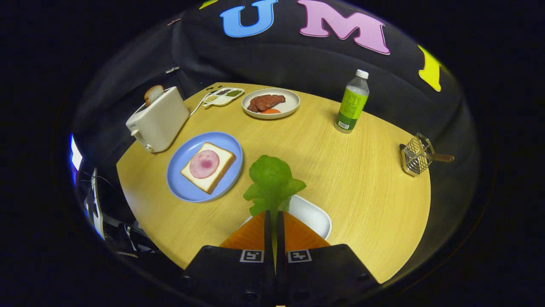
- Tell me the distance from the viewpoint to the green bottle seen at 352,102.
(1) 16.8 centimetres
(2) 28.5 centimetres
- 2
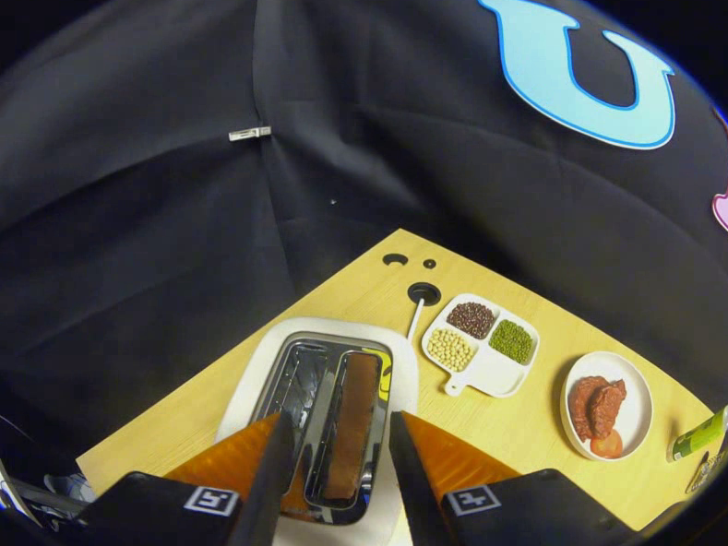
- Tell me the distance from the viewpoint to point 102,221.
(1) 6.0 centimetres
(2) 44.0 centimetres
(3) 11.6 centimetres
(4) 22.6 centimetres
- 2
